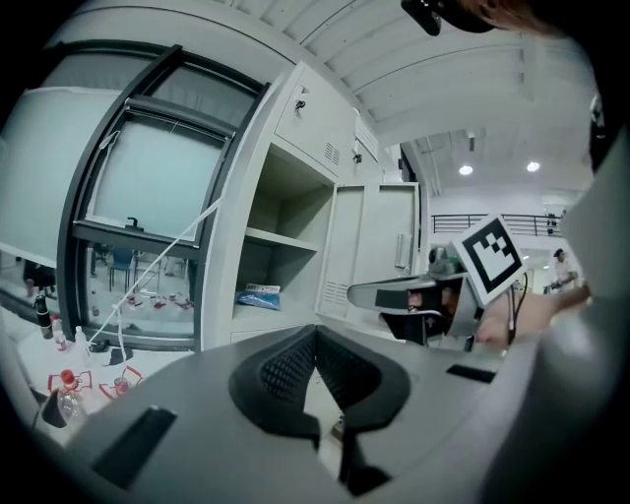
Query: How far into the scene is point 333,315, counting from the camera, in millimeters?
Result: About 420 mm
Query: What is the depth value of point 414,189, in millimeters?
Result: About 360 mm
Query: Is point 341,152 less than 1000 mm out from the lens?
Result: Yes
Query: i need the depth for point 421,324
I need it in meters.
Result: About 0.156 m
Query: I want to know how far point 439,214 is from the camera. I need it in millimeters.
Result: About 4981 mm
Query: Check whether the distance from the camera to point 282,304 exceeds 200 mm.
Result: Yes
